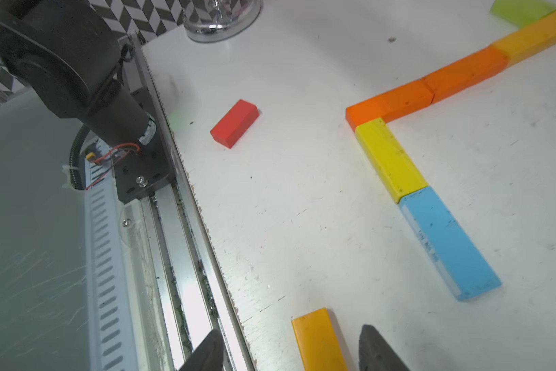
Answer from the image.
Measured against the blue block @ (466, 272) and the yellow block @ (401, 175), the gripper tips sit closer to the blue block.
With respect to the gripper tips, the lateral displacement of the red block @ (228, 130) is 6.2cm to the left.
The approach depth from the fingertips to the red block @ (228, 130) is about 22.9cm.
